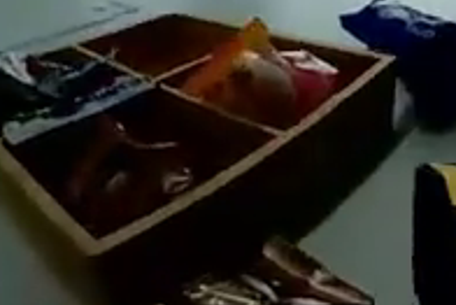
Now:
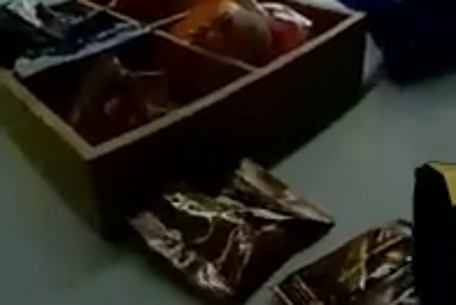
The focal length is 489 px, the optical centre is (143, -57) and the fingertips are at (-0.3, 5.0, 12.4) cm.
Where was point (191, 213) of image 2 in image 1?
out of view
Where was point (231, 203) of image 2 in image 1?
[258, 292]
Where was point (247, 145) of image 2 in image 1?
[274, 221]
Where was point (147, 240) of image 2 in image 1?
out of view
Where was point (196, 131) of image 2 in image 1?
[215, 210]
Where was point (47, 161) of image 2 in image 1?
[46, 247]
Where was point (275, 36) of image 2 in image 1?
[300, 90]
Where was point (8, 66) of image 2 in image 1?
out of view
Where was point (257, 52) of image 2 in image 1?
[281, 112]
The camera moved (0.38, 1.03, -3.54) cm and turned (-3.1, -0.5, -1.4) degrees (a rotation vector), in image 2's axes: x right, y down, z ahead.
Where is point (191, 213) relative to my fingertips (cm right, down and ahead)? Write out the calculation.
Same point in image 1: out of view, so can't triangulate
Depth: about 17.7 cm
Right of the camera: about 2.0 cm
Down from the camera: about 11.0 cm
From the fingertips = (right, down, depth) - fingertips = (2.0, 11.0, 17.7) - (-0.3, 5.0, 12.4) = (2.3, 6.0, 5.3) cm
Would closing now pinch that exact spot? no
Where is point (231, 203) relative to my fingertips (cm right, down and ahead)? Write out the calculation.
Same point in image 1: (258, 292)
Lens distortion: too large to triangulate
Depth: about 18.1 cm
Right of the camera: about 3.7 cm
Down from the camera: about 10.9 cm
From the fingertips = (right, down, depth) - fingertips = (3.7, 10.9, 18.1) - (-0.3, 5.0, 12.4) = (4.0, 5.9, 5.7) cm
Would closing now pinch that exact spot? no
